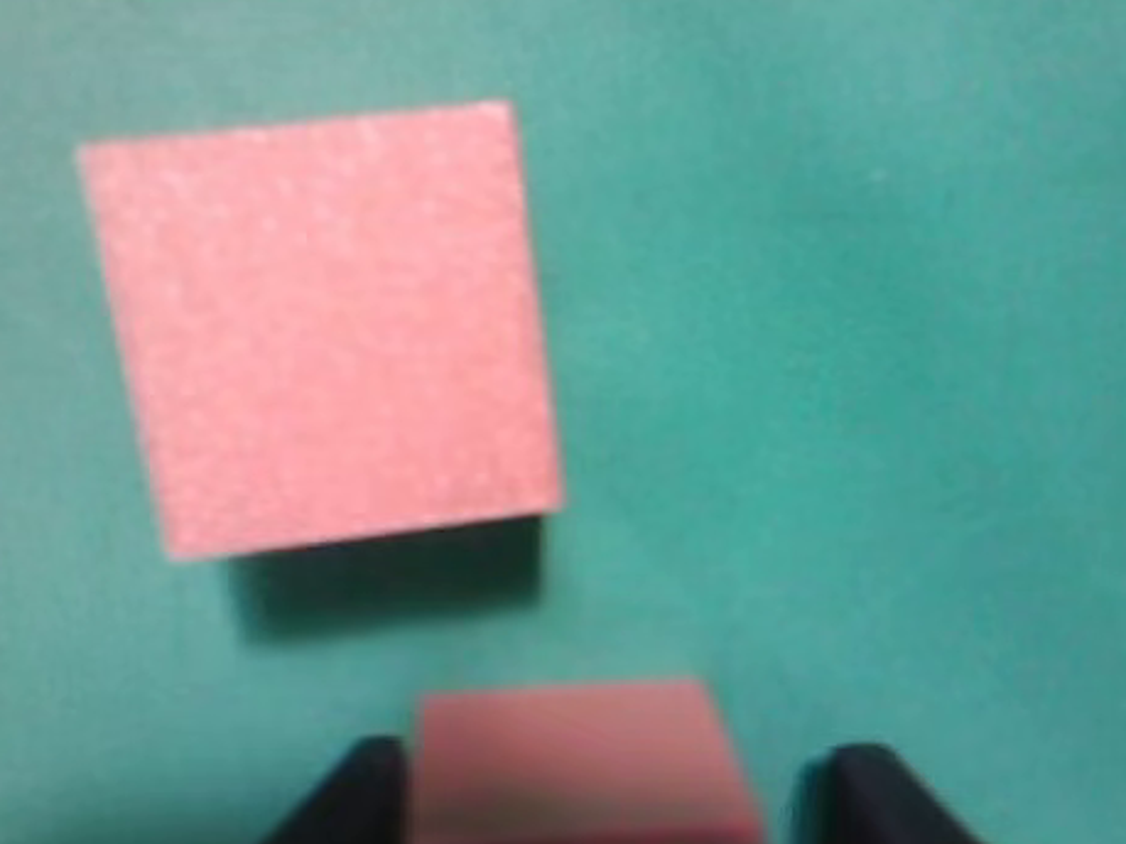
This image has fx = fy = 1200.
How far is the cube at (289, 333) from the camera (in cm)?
8.6
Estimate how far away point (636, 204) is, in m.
0.117
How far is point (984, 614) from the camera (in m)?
0.132
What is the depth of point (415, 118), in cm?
8.4
